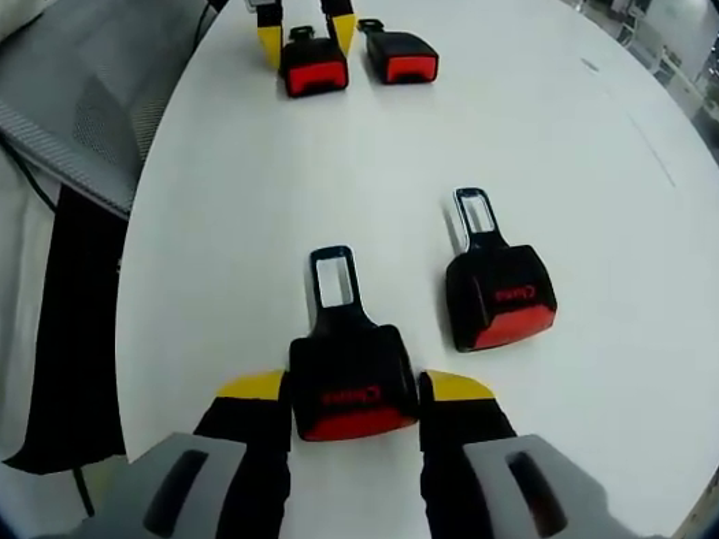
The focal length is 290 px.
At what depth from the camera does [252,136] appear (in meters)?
0.186

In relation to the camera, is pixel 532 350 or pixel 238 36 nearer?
pixel 532 350

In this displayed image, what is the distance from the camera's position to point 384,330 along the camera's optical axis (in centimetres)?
12.7

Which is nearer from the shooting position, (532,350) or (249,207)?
(532,350)

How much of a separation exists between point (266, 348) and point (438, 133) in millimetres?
186

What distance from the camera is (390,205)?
0.546 feet

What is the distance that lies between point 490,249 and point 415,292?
4.5 cm

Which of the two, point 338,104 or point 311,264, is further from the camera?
point 338,104

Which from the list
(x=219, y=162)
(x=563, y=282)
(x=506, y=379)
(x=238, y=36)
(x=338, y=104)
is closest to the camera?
(x=506, y=379)

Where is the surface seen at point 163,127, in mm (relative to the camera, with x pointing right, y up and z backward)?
(-173, 125, -192)

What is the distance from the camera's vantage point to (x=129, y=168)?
0.174 meters

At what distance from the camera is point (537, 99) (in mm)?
236

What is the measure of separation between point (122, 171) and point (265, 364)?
195 mm

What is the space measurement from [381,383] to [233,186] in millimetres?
145

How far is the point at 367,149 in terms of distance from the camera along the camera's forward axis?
0.184 m

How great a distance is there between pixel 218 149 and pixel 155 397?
17.0 centimetres

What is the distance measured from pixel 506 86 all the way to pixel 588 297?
0.230 meters

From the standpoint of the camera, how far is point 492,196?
6.86 inches

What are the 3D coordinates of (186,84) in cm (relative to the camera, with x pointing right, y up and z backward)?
(-18.1, 19.6, -22.1)

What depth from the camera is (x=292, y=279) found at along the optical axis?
146mm

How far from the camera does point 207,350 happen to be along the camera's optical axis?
0.129 metres

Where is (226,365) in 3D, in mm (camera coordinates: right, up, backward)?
(-64, -48, -127)

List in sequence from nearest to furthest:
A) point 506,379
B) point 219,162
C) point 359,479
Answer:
point 359,479, point 506,379, point 219,162
